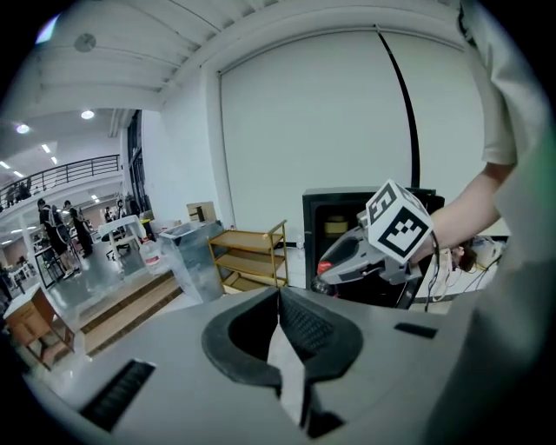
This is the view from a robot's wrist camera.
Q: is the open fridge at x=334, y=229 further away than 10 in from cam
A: Yes.
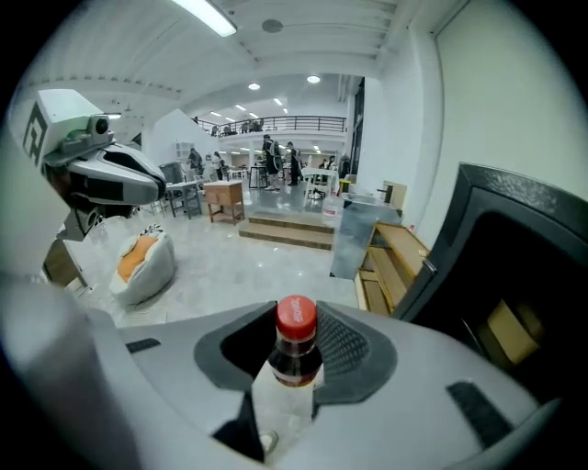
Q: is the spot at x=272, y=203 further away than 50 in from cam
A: Yes.
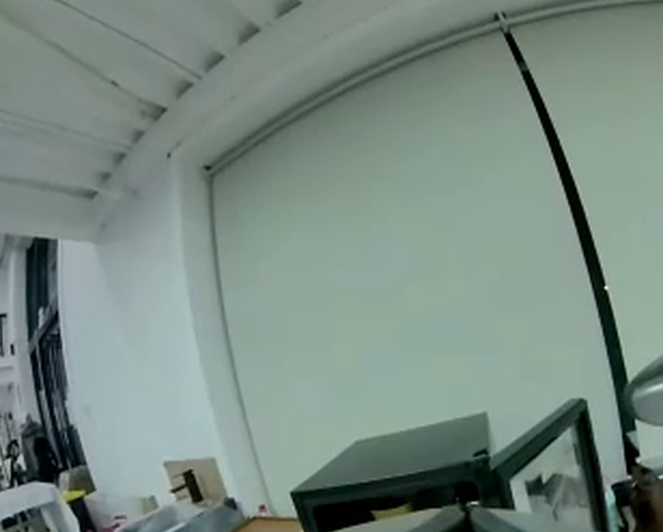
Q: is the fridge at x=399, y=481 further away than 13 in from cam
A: Yes.
